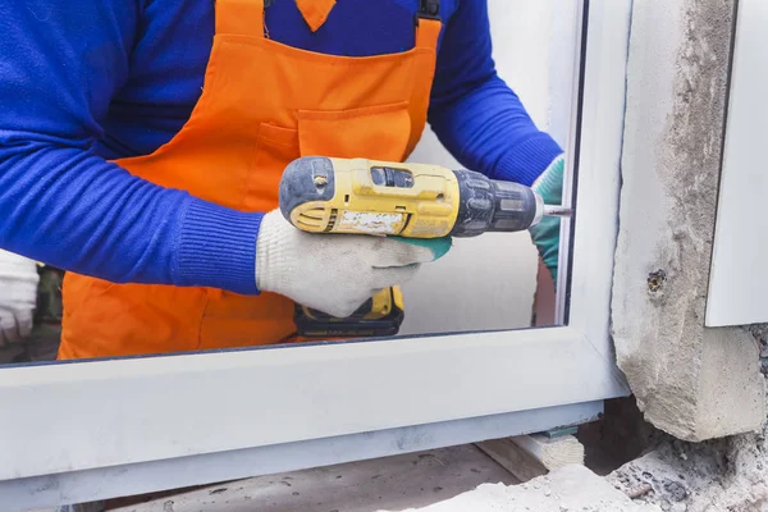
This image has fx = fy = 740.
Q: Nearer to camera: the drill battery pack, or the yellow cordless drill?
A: The yellow cordless drill.
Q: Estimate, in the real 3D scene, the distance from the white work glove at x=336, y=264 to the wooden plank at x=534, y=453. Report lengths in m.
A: 0.229m.
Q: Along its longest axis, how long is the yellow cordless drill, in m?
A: 0.203m.
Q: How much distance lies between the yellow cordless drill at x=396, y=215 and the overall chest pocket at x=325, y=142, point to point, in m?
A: 0.158m.
